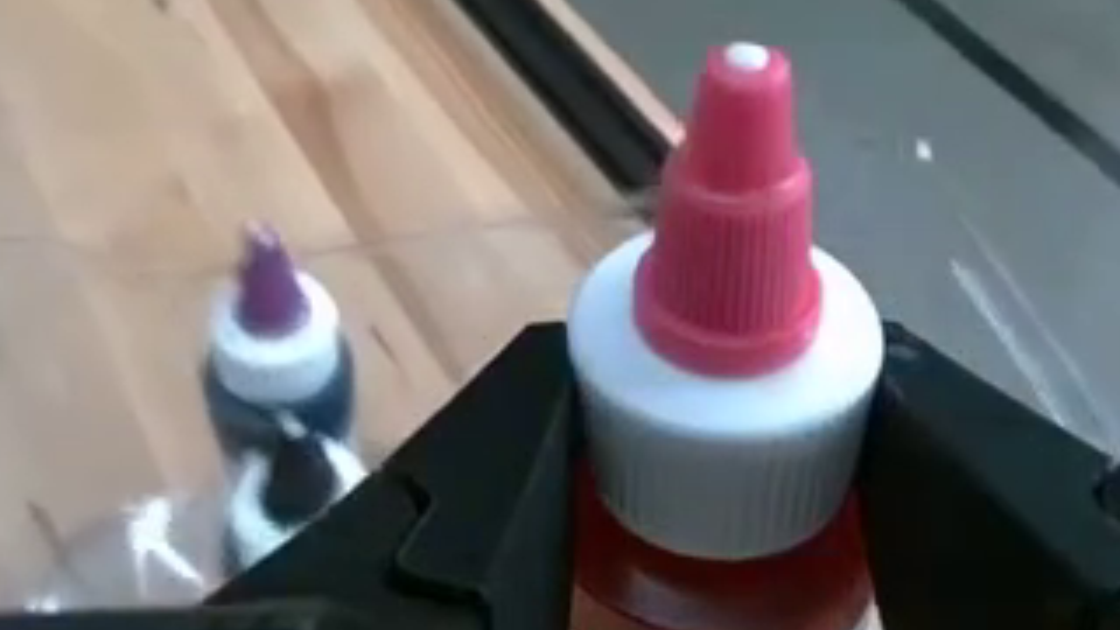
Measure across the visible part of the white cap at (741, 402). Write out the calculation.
Physical span ≈ 2.3 cm
Opposite edges: (579, 389), (865, 412)
Apparent span = √((865 − 579)² + (412 − 389)²) = 287 px
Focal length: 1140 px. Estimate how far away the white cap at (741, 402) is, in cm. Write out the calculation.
Distance = focal length × physical span ÷ apparent span = 1140 × 2.3 ÷ 287 = 9.1 cm
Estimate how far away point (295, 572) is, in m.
0.061
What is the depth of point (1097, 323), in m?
1.525
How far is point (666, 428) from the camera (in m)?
0.089
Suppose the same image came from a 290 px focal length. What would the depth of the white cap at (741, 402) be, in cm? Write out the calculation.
Distance = focal length × physical span ÷ apparent span = 290 × 2.3 ÷ 287 = 2.3 cm
